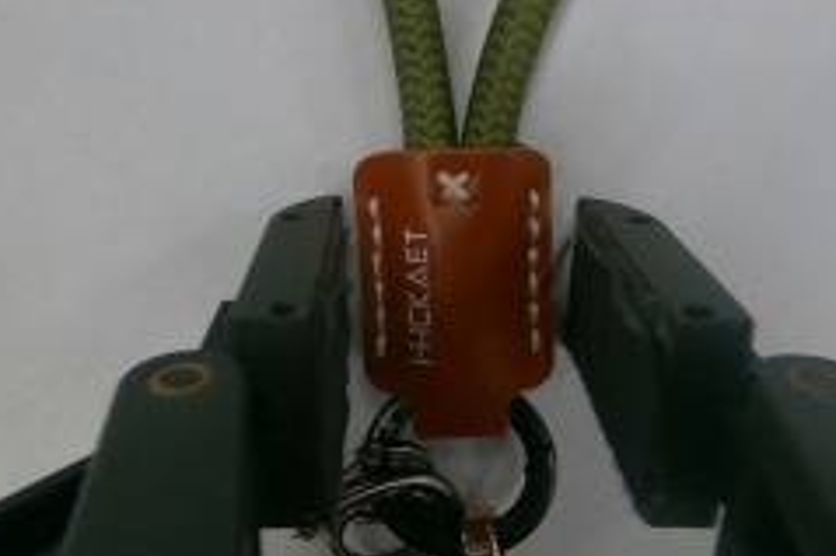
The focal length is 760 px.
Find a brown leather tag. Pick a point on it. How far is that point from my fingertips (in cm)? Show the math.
Where the fingertips would meet: pixel (446, 240), depth ≈ 10.8 cm
Brown leather tag: pixel (452, 204), depth ≈ 9.4 cm
Ahead = object depth - fingertip depth = 9.4 - 10.8 = -1.4 cm
Right of the fingertips ≈ 0.0 cm
Down from the fingertips ≈ -0.4 cm
Total distance = sqrt(ahead^2 + right^2 + down^2) = sqrt((-1.4)^2 + 0.0^2 + (-0.4)^2) = 1.5 cm
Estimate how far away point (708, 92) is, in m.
0.107
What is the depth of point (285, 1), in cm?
10.3
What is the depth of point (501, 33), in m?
0.098
